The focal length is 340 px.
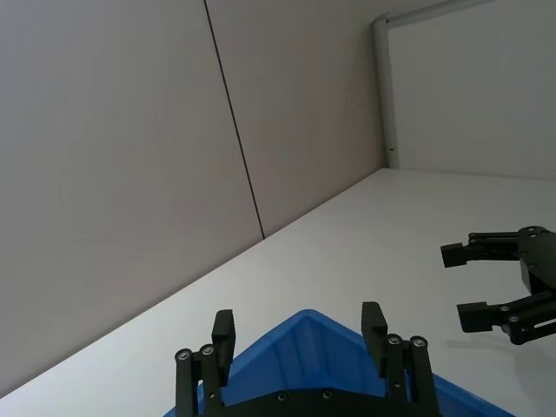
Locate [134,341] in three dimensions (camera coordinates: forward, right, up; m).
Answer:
(0.446, -0.191, -0.182)

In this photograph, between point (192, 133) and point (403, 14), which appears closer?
point (192, 133)

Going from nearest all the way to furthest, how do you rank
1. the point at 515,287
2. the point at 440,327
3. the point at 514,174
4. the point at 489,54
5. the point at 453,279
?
the point at 440,327
the point at 515,287
the point at 453,279
the point at 489,54
the point at 514,174

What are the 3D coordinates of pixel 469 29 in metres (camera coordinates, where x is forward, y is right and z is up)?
(0.633, 0.355, 0.324)

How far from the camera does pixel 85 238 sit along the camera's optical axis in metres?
0.444

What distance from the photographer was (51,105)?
40.4 cm

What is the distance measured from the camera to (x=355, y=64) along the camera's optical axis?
76.6cm

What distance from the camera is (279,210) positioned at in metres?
0.678

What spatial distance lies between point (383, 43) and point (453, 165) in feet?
1.033

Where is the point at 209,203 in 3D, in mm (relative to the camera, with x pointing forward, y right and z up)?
(567, -115, -1)

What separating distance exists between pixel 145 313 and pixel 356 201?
18.17 inches

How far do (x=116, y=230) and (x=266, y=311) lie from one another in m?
0.233

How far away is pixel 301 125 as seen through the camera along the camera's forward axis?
0.684m

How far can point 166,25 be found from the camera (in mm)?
484

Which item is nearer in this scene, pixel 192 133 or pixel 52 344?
pixel 52 344

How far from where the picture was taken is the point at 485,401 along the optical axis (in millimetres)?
220

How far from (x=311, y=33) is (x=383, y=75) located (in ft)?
0.747

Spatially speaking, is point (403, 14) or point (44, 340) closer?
point (44, 340)

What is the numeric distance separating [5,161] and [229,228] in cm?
32.5

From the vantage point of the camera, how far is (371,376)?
0.284 metres

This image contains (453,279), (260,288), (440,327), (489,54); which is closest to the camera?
(440,327)

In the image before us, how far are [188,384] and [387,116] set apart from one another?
0.805 meters

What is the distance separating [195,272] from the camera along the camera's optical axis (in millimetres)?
565
